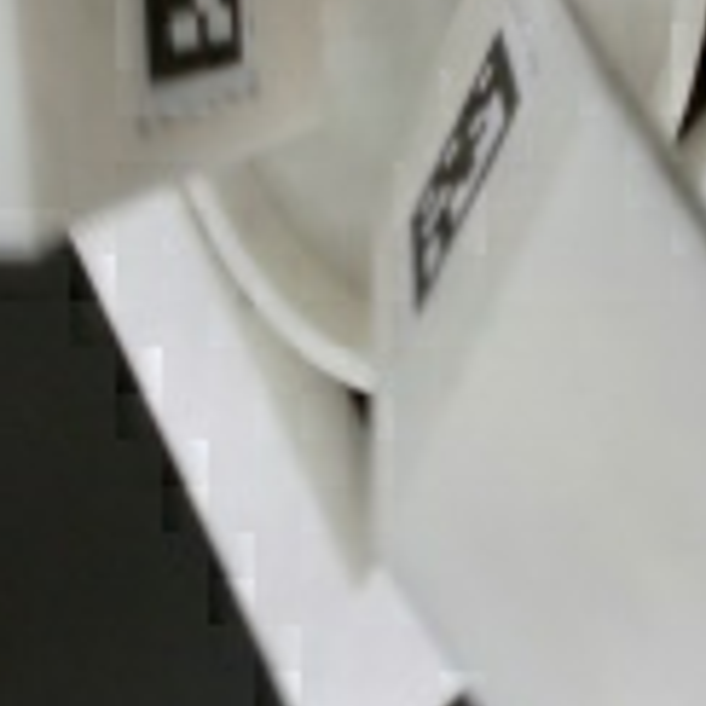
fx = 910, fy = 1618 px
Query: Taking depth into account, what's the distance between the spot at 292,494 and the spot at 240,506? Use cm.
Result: roughly 1.1 cm
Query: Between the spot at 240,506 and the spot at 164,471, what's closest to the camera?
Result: the spot at 240,506
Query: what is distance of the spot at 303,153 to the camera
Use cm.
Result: roughly 18.2 cm
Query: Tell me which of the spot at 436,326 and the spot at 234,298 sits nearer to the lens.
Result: the spot at 436,326
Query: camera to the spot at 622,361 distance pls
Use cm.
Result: roughly 8.3 cm
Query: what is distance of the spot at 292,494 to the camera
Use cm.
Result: roughly 17.5 cm
